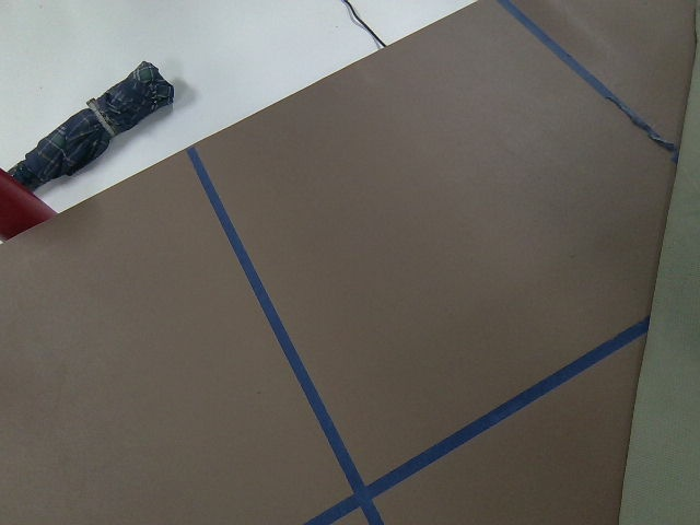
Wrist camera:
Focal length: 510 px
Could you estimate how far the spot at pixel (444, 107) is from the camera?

About 53.8 cm

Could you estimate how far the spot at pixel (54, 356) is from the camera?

About 47.6 cm

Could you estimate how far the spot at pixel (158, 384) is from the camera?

About 45.0 cm

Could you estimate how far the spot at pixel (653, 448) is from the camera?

About 37.6 cm

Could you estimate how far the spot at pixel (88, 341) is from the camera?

About 47.8 cm

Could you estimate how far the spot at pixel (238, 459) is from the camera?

About 41.4 cm

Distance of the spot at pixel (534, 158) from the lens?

About 49.7 cm

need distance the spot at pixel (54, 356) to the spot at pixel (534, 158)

About 49.5 cm

